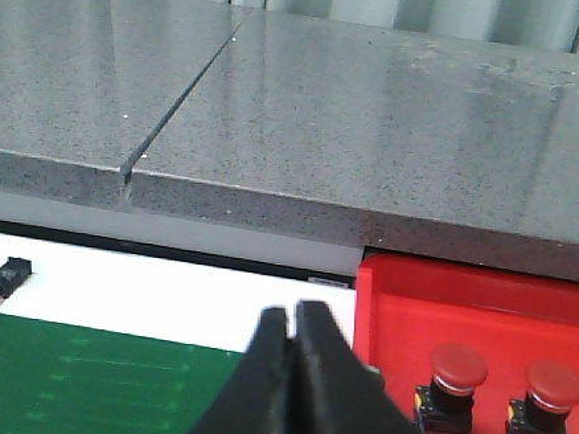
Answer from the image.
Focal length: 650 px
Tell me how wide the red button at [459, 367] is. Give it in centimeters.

Around 4 centimeters across.

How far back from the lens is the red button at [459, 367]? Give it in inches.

About 17 inches.

